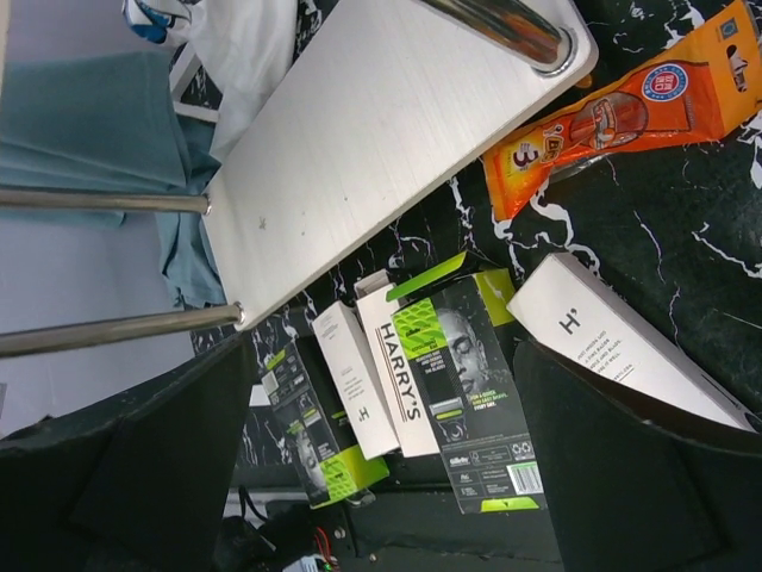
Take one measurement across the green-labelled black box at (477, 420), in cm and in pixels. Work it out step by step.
Actual size ≈ 20.1 cm
Edge pixels: (444, 263), (496, 510)
Apparent size = √((496 − 444)² + (510 − 263)²) = 252 px
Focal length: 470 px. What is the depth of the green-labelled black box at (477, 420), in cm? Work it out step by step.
Depth = focal length × actual size ÷ apparent size = 470 × 20.1 ÷ 252 = 37.5 cm
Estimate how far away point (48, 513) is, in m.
0.060
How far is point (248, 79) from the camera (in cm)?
57.6
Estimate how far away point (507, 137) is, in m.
0.365
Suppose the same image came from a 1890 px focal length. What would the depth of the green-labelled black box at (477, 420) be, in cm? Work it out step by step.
Depth = focal length × actual size ÷ apparent size = 1890 × 20.1 ÷ 252 = 150.8 cm
